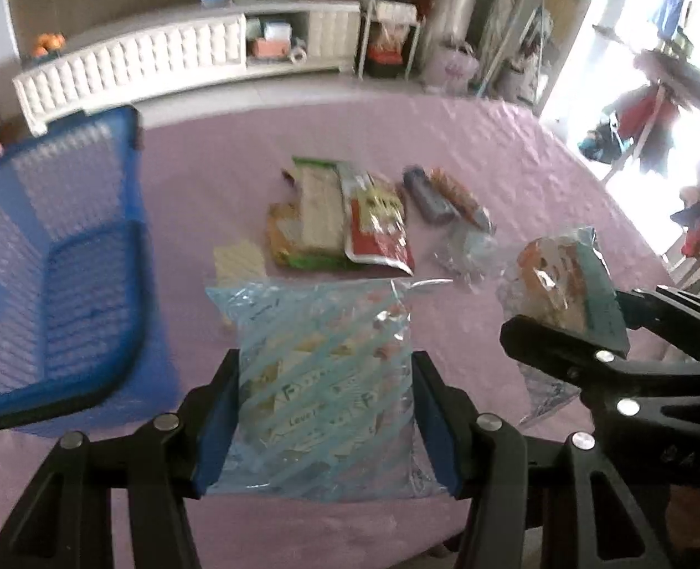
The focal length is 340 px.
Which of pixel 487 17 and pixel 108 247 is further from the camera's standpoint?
pixel 487 17

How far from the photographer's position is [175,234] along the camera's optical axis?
0.988 feet

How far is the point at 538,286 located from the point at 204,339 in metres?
0.232

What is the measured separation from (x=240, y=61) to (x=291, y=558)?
5.547 feet

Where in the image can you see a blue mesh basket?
(44, 283)

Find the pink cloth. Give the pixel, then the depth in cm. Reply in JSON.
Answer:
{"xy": [514, 162], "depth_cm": 47.1}

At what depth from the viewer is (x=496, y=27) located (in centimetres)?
138.0

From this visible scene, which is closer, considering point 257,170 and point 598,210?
point 257,170

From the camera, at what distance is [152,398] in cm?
17.4

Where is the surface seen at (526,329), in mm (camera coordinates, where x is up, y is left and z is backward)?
(-16, -60, -104)

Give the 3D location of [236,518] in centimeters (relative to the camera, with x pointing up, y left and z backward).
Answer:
(-15.8, 7.2, -17.8)

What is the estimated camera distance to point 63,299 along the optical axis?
0.236m

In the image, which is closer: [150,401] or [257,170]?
[150,401]

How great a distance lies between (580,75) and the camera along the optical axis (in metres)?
1.240

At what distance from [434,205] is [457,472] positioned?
1.053ft

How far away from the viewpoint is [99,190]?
256 mm

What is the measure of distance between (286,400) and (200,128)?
0.437 meters

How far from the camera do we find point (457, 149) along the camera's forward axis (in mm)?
458

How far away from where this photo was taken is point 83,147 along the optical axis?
217mm
